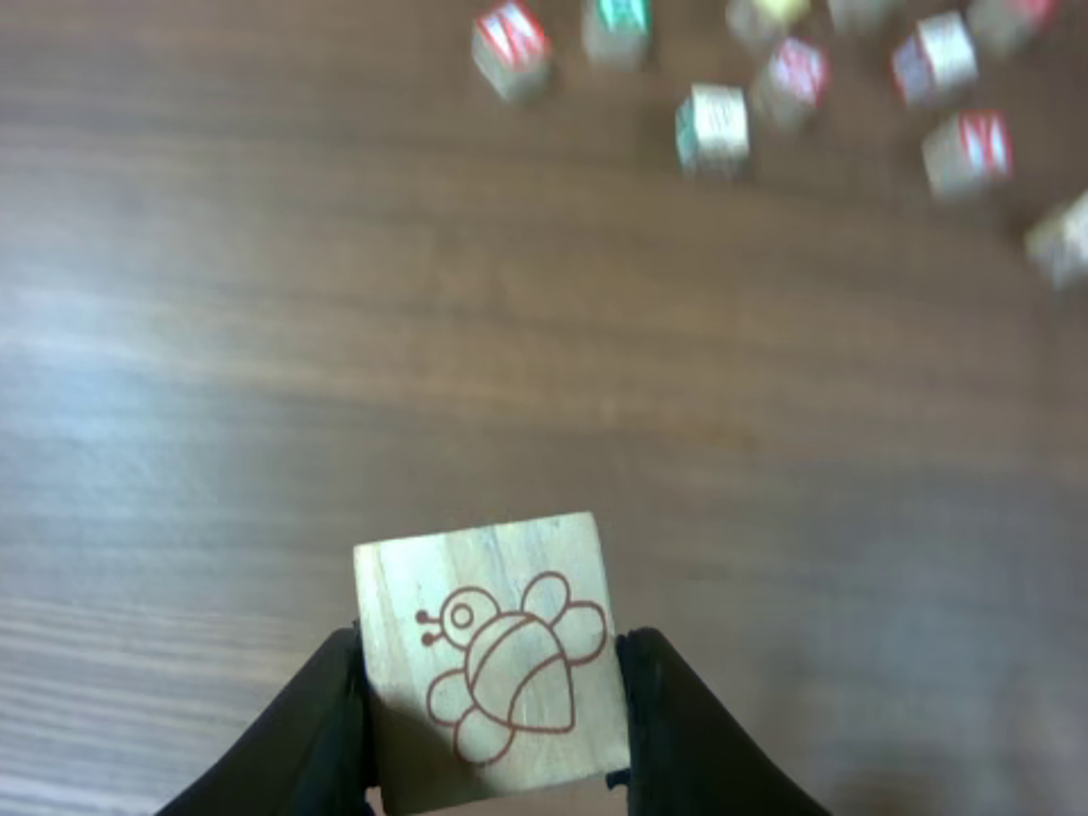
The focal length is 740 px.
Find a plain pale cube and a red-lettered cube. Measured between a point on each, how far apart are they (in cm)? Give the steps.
Plain pale cube: at (1075, 241), depth ≈ 44.1 cm
Red-lettered cube: at (969, 148), depth ≈ 43.9 cm
Difference in the image plane ≈ 8.6 cm
Depth difference = 44.1 - 43.9 = 0.2 cm
Distance = √(difference in the image plane² + depth difference²) = √(8.6² + 0.2²) = 8.6 cm
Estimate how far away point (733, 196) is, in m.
0.45
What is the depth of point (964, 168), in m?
0.44
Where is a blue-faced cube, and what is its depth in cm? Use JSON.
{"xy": [932, 64], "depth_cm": 44.6}
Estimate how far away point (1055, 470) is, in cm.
44.4
